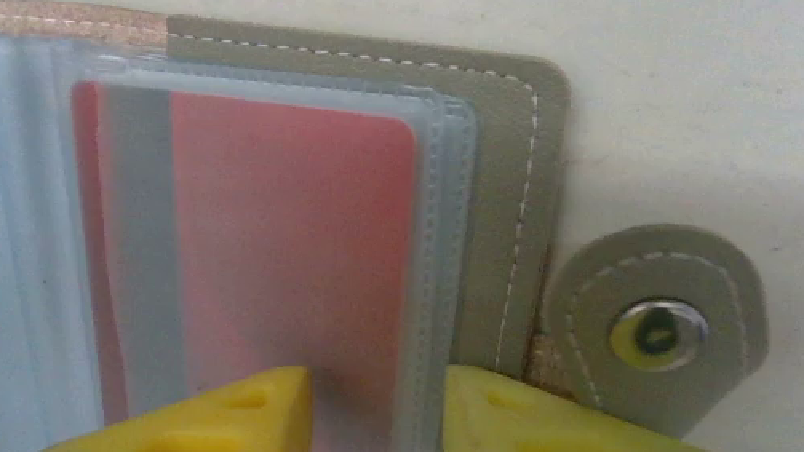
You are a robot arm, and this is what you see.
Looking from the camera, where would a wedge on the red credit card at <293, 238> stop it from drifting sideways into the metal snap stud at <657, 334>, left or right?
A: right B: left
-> A
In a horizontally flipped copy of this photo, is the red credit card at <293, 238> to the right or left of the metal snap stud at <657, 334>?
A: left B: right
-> B
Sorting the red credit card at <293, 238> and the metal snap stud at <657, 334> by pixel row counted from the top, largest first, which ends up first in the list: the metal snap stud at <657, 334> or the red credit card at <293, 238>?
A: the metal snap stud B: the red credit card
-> A
